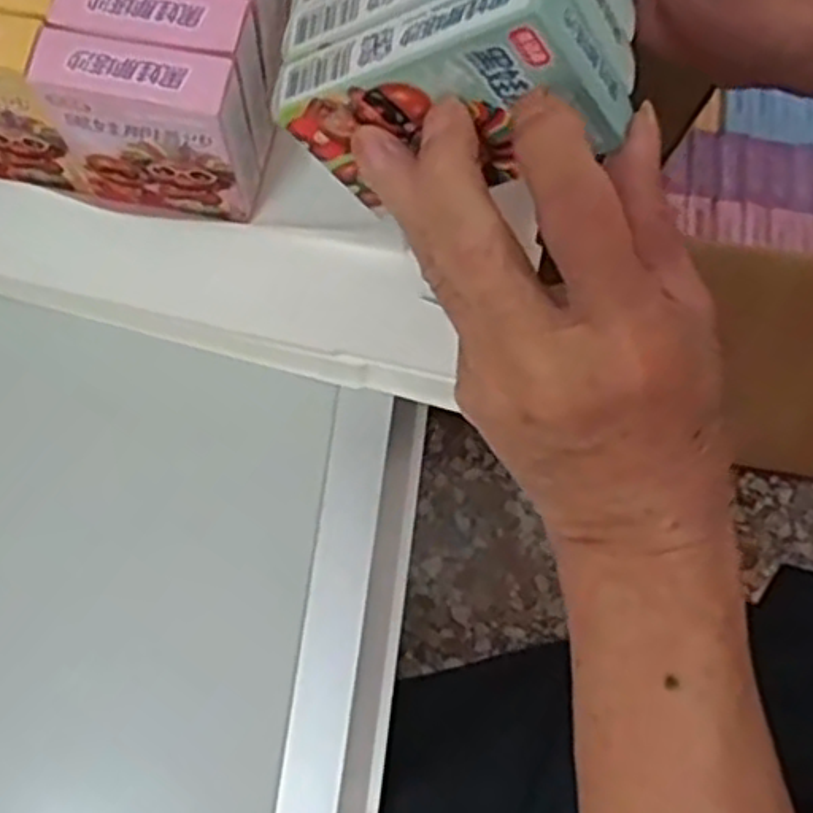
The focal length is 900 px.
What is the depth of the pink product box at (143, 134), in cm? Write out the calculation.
Endpoints: (28, 84), (248, 122)
Actual span: about 8.2 cm
Apparent span = sqrt((248 - 28)^2 + (122 - 84)^2) = 223 px
Distance from the camera = focal length * actual span / apparent span = 900 * 8.2 / 223 = 33.1 cm
